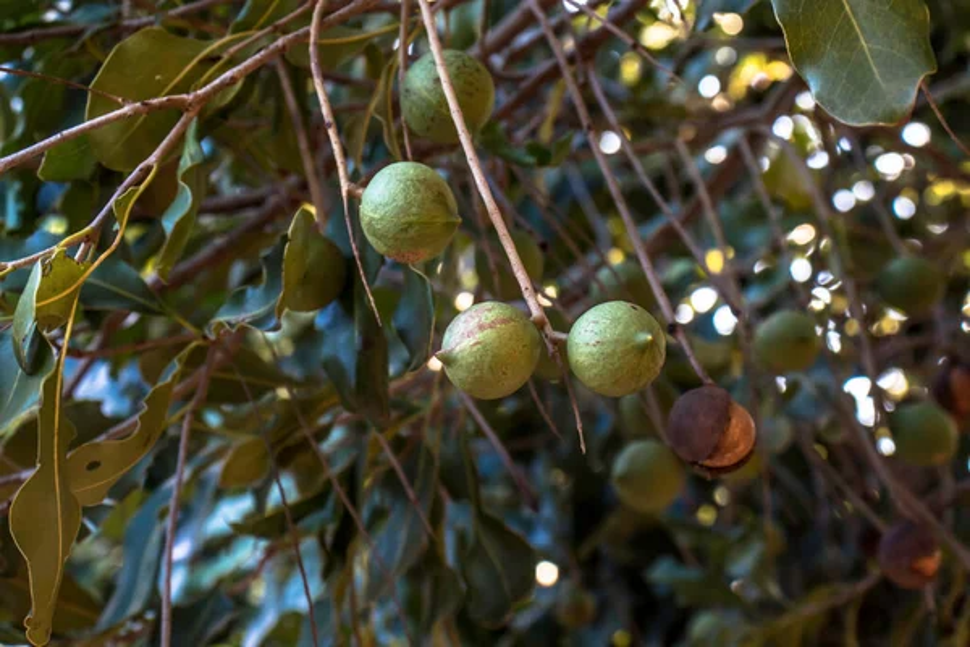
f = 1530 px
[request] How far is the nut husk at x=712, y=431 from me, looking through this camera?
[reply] 20.1 in
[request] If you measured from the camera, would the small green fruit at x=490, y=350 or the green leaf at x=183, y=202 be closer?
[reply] the small green fruit
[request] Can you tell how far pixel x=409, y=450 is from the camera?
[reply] 28.4 in
